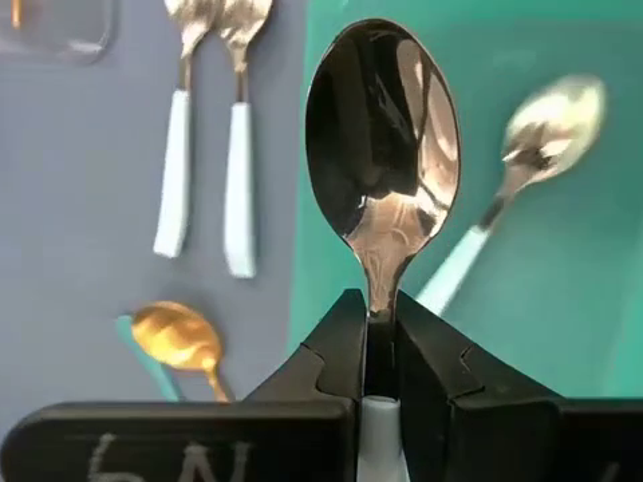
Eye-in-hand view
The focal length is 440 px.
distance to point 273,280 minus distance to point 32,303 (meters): -0.09
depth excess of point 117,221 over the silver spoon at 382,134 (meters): 0.17
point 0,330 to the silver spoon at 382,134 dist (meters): 0.36
